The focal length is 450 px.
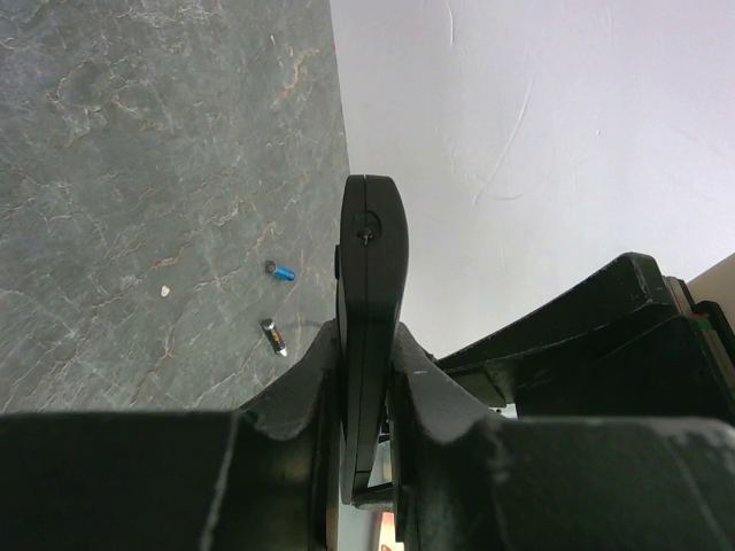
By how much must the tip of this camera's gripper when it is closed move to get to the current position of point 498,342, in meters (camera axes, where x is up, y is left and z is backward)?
(-0.006, -0.050, -0.024)

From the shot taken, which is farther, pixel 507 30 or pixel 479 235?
pixel 479 235

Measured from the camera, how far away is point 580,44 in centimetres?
61.3

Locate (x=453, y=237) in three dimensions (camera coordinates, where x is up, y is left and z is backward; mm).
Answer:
(64, -127, -731)

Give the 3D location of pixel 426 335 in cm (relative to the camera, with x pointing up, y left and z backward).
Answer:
(-10.5, -9.2, -80.0)

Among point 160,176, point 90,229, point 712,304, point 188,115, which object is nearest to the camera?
point 712,304

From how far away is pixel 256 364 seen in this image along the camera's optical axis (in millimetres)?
368

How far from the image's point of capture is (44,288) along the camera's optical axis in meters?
0.187

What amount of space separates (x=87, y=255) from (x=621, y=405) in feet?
0.767

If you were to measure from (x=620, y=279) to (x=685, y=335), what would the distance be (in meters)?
0.025

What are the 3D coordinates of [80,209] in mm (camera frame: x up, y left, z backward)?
(31, 137, -207)

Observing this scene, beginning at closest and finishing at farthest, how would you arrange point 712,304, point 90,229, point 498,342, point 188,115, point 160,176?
1. point 712,304
2. point 498,342
3. point 90,229
4. point 160,176
5. point 188,115

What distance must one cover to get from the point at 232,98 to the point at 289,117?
11.9cm

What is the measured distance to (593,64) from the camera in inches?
24.36

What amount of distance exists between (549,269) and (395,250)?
694mm

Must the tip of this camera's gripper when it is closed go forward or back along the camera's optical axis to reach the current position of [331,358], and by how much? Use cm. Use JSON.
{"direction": "back", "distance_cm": 3.6}

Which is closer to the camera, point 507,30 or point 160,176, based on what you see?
point 160,176

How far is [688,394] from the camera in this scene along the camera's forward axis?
134 millimetres

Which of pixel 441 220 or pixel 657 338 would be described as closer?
pixel 657 338

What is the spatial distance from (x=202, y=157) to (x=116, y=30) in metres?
0.089

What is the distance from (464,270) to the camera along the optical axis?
748 mm

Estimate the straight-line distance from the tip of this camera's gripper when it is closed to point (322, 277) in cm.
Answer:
39.6

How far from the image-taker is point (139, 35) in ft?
0.818

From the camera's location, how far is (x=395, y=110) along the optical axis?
677 mm

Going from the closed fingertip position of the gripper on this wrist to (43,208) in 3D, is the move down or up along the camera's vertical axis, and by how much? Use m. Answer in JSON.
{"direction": "up", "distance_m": 0.048}

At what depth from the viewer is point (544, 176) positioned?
0.678 m

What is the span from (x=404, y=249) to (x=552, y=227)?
0.674m
